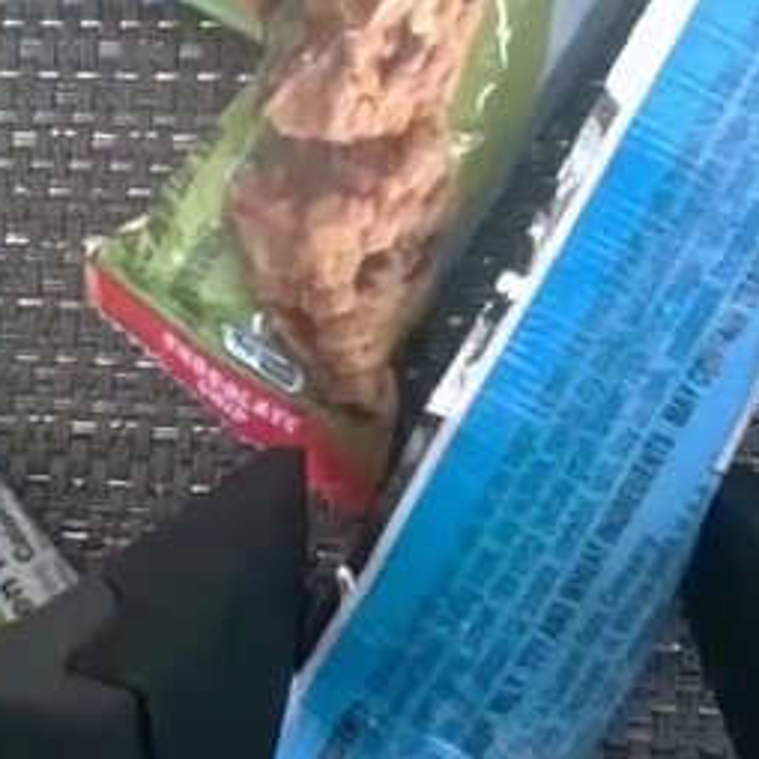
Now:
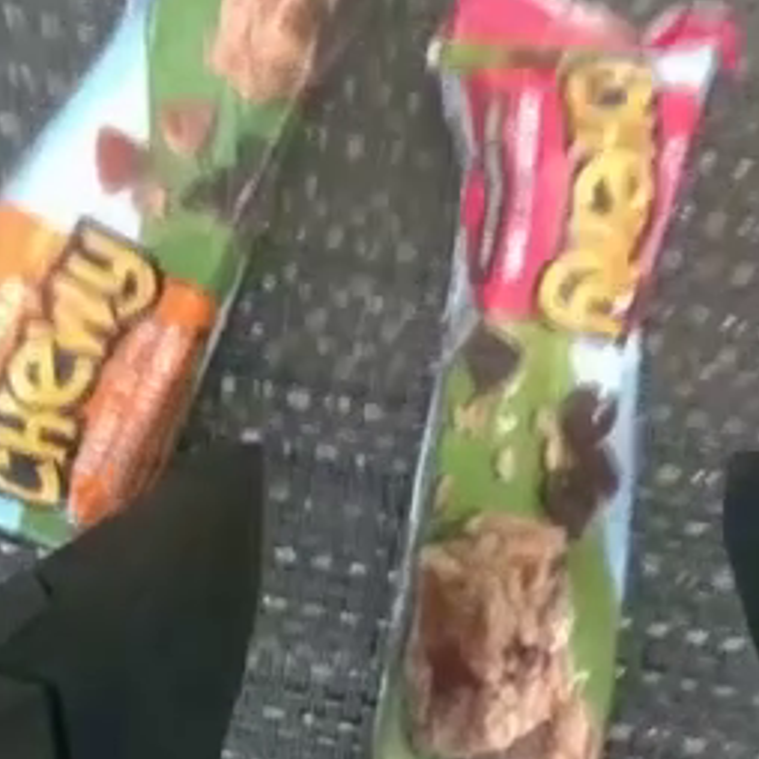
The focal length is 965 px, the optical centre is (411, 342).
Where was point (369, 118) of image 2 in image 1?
out of view
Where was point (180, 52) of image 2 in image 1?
out of view
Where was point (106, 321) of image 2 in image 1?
out of view
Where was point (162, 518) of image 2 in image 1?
on the gripper
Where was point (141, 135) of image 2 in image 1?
out of view
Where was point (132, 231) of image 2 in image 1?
out of view
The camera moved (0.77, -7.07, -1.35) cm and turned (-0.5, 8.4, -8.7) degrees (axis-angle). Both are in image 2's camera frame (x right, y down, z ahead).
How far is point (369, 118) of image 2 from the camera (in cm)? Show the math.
In image 1: out of view, so can't triangulate
Depth by eye ≈ 13.3 cm
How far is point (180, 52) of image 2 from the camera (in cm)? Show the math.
In image 1: out of view, so can't triangulate
Depth by eye ≈ 11.4 cm
